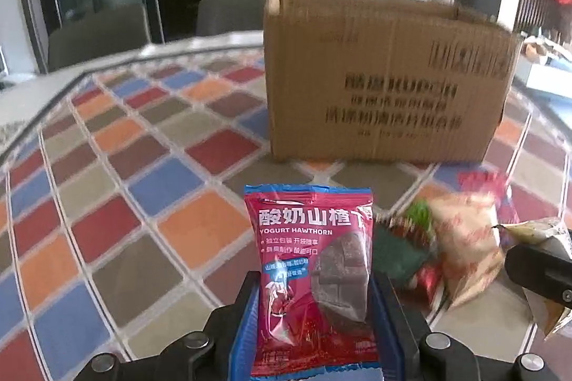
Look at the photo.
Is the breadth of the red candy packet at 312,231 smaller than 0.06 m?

Yes

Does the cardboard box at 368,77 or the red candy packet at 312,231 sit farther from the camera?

The cardboard box

